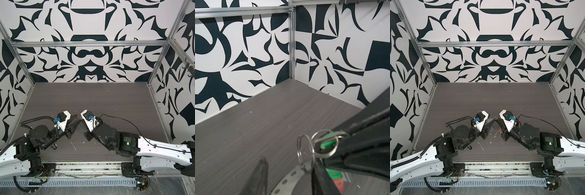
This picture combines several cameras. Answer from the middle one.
1. How much distance separates the camera from pixel (380, 138)?
0.072 m
2. How much distance separates the camera from pixel (297, 6)?
0.767 m
3. How much distance separates the camera from pixel (322, 65)?
0.807 m
4. How much distance separates the camera from the green plastic tag located at (327, 145)?
0.086 m
5. How much distance separates the camera from pixel (349, 82)?
0.735 m
6. How much distance separates the camera from pixel (284, 22)?
0.796 m
